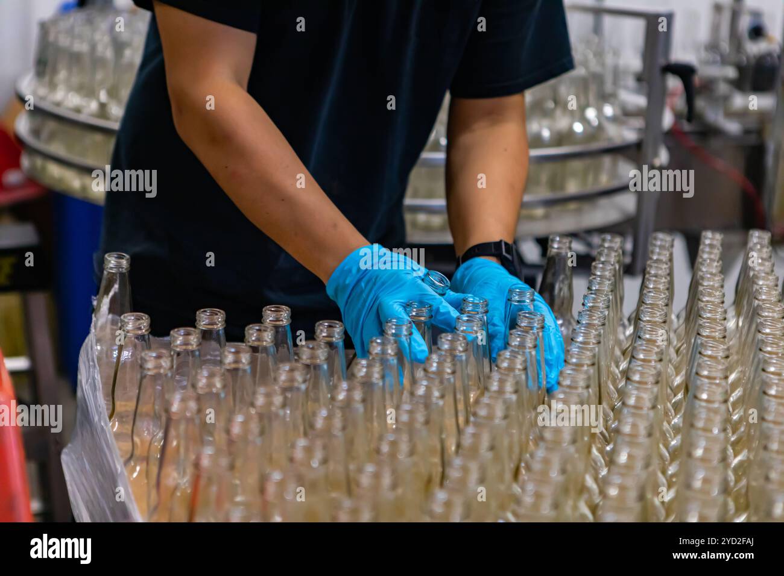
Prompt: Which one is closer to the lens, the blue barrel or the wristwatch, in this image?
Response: wristwatch

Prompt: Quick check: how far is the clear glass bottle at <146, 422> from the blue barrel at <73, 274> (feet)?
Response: 4.5

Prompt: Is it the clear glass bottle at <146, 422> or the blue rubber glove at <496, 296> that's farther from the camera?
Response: blue rubber glove

